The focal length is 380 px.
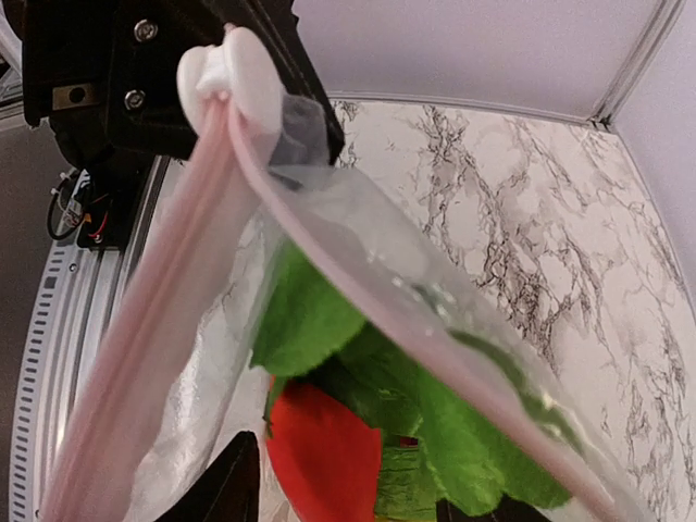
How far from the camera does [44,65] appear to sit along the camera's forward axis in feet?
0.261

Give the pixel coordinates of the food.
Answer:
[321,458]

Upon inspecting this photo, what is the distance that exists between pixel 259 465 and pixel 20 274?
0.468 meters

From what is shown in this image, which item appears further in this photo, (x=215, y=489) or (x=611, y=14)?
(x=611, y=14)

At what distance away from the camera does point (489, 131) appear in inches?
18.80

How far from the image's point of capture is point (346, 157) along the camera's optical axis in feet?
1.446

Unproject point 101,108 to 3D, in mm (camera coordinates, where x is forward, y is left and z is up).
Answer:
(103, 80, 51)

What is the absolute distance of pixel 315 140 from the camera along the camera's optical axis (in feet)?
0.223

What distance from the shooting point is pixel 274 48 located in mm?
71

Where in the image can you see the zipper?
[346, 285]

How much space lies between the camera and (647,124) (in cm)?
45.1

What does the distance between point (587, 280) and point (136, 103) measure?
45.5 centimetres

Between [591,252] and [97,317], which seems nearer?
[97,317]

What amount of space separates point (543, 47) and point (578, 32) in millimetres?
68

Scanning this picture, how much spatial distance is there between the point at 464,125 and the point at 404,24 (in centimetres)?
17.0

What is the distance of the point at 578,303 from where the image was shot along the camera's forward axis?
35.9 cm

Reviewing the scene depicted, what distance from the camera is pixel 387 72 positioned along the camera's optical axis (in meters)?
0.524

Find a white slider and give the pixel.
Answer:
(234, 67)

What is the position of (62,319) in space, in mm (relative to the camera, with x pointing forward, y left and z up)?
(329, 302, -67)

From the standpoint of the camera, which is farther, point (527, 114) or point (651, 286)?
point (527, 114)
